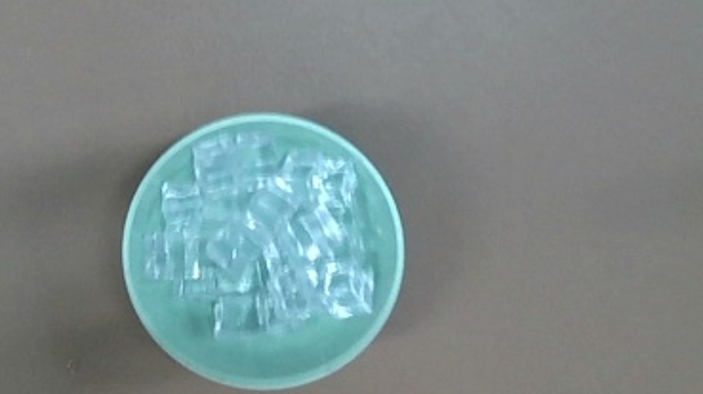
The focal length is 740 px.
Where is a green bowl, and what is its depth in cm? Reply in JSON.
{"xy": [260, 362], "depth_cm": 37.6}
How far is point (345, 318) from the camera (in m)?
0.377
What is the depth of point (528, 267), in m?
0.414
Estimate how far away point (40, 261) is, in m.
0.405
